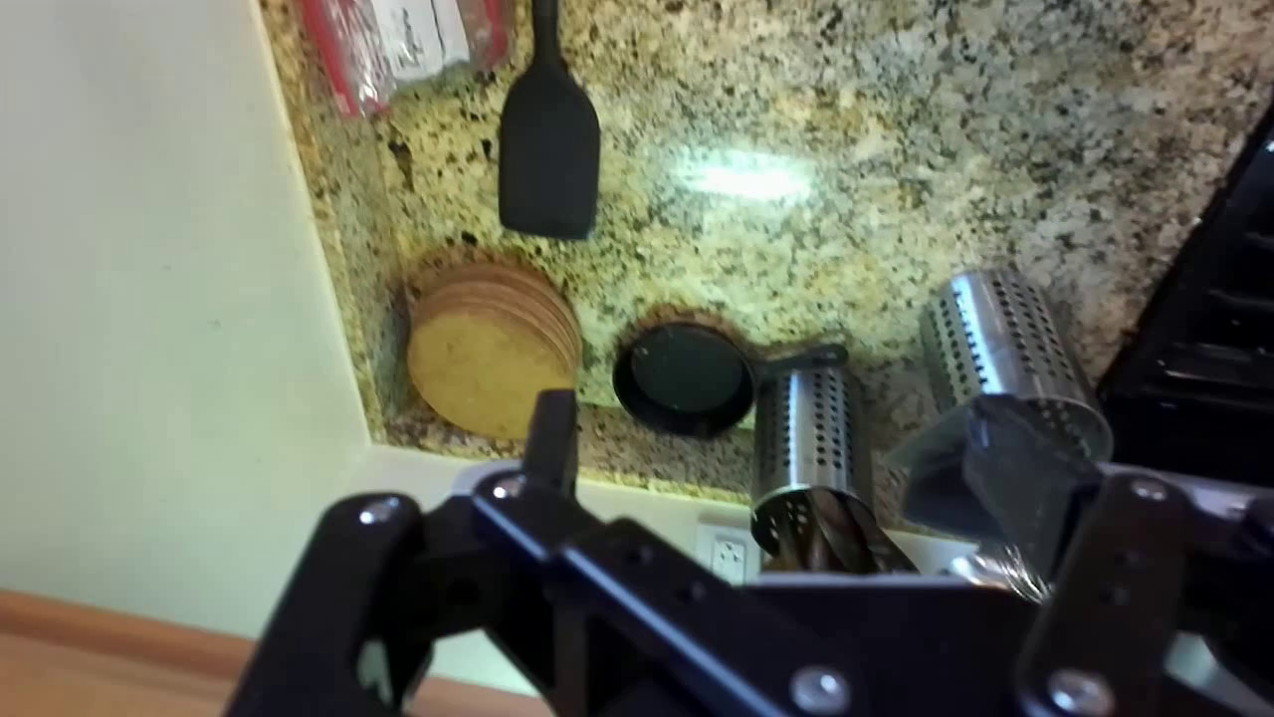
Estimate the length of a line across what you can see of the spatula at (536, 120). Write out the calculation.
Actual span ≈ 9.3 cm
Opposite edges: (500, 120), (598, 120)
Span in the image = 598 − 500 = 98 px
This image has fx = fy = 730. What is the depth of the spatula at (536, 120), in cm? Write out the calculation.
Distance from the camera = focal length × actual span / span in the image = 730 × 9.3 / 98 = 69.3 cm
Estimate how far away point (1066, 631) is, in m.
0.08
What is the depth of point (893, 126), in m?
0.63
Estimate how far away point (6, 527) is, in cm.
41.7
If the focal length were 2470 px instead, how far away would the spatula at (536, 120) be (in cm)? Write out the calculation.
Distance from the camera = focal length × actual span / span in the image = 2470 × 9.3 / 98 = 234.4 cm
